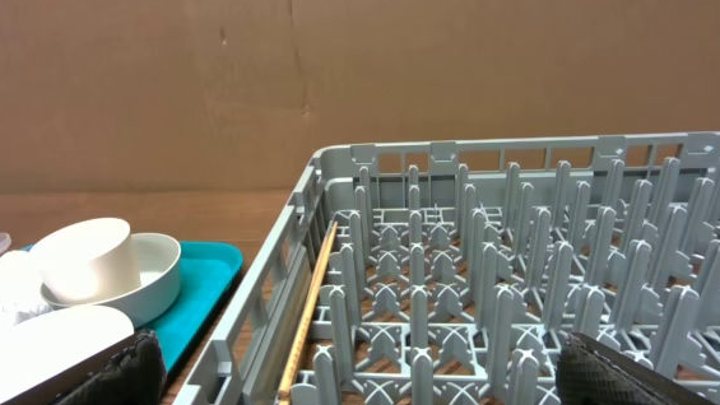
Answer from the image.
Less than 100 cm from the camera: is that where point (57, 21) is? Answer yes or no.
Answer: yes
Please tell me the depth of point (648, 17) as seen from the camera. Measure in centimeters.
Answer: about 50.6 cm
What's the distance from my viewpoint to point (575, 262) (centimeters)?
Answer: about 40.0 cm
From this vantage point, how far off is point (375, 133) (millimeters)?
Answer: about 601 mm
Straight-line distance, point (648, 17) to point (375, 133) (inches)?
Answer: about 14.5 in
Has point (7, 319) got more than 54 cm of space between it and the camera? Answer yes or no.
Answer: no
